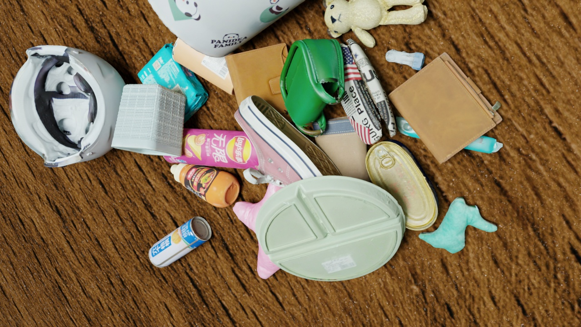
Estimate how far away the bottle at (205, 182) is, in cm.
79.1
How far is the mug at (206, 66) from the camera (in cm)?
72.6
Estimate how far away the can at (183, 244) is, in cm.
83.7
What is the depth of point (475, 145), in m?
0.624
